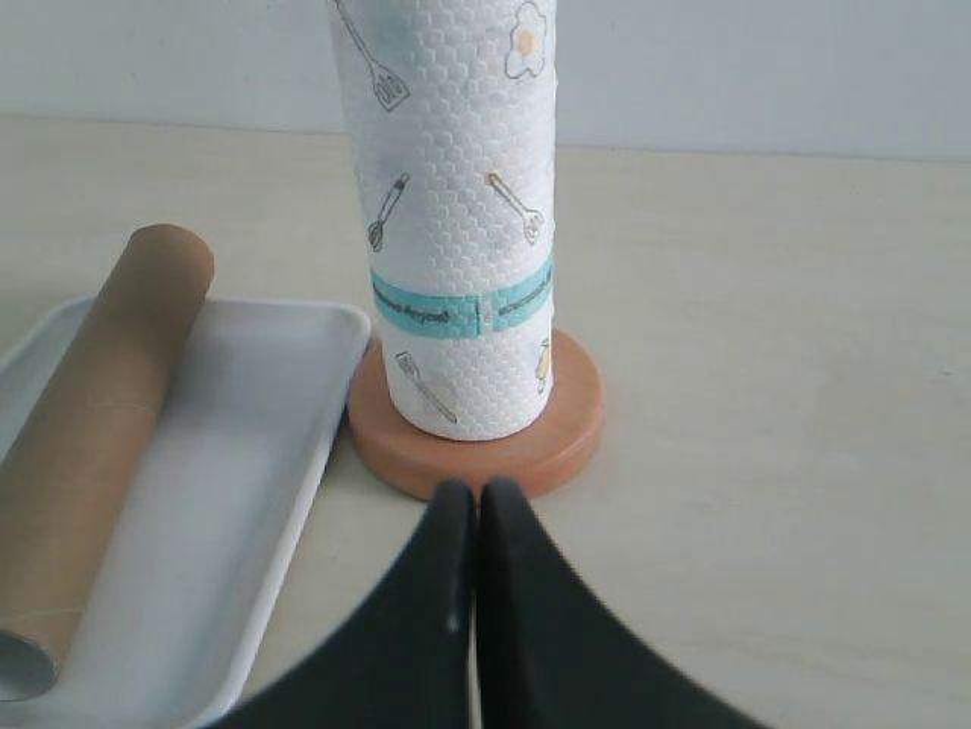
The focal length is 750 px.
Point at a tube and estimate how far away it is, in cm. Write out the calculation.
Position in the image: (94, 409)
Opposite edges: (30, 412), (143, 455)
Size in pixels = sqrt((143 - 30)^2 + (455 - 412)^2) = 121 px
Actual size: about 5.0 cm
Distance = focal length * actual size / size in pixels = 750 * 5.0 / 121 = 31.0 cm
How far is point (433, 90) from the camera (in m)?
0.225
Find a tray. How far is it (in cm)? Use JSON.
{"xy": [245, 456], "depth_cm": 36.1}
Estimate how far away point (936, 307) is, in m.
0.452
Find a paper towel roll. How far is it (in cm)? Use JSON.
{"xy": [455, 230], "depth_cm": 25.6}
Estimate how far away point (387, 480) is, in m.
0.345
